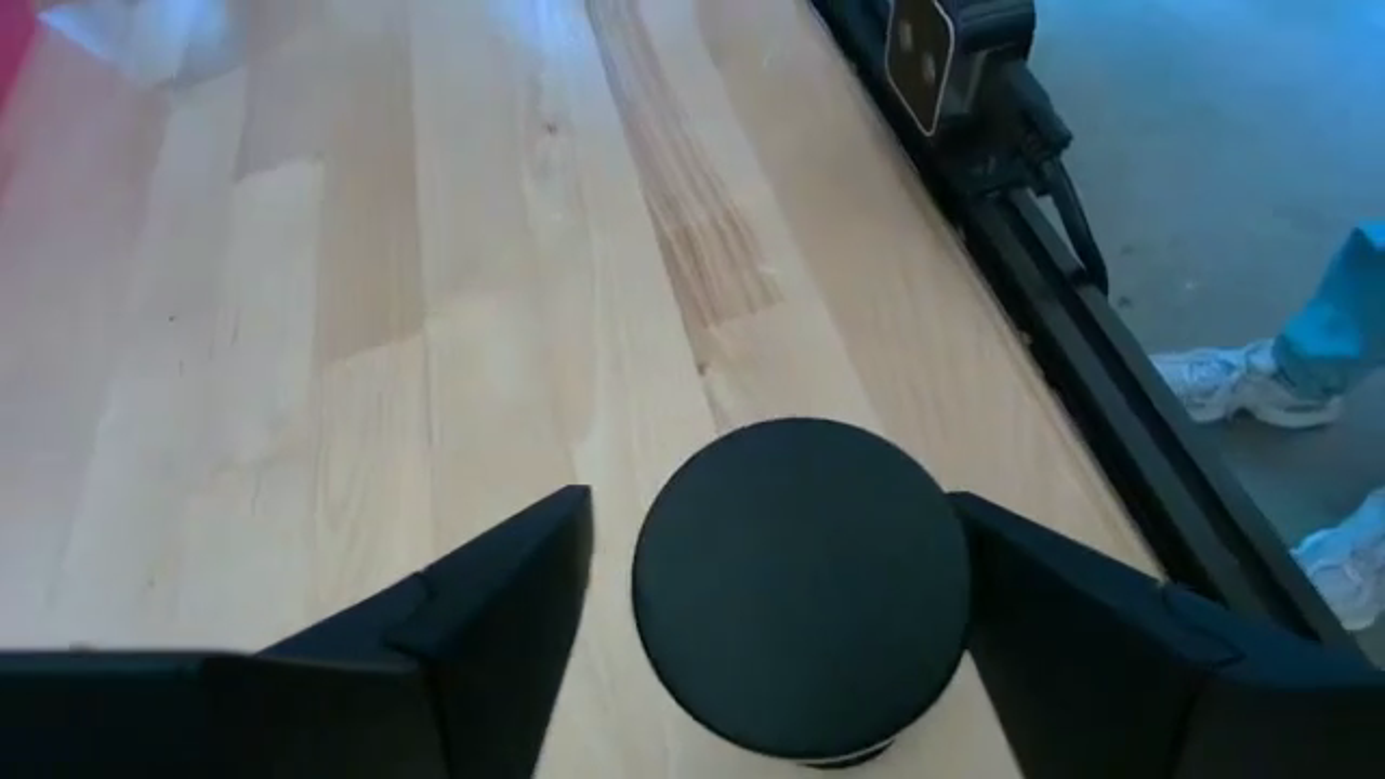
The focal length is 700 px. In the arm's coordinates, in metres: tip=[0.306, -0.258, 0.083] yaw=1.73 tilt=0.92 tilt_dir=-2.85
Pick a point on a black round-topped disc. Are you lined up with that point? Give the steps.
Black round-topped disc: pixel (799, 585)
Where the gripper would land if lowered vertically: (763, 518)
Gap right in the picture ≈ 0.005 m
Gap up in the picture ≈ -0.014 m
Picture right, in the arm's axes = (cos(yaw), sin(yaw)) = (cos(1.73), sin(1.73)) = (-0.159, 0.987)
Picture up, in the arm's axes = (-sin(yaw), cos(yaw)) = (-0.987, -0.159)
Move = gap right × picture right + gap up × picture up = 0.005 × (-0.159, 0.987) + (-0.014) × (-0.987, -0.159) = (0.013, 0.007) m
New position = tip + move = (0.306, -0.258) + (0.013, 0.007) = (0.319, -0.251) m
Length of the move = √(0.013² + 0.007²) = 0.015 m
Lined up (within 0.02 m)? 0.015 < 0.02, so yes
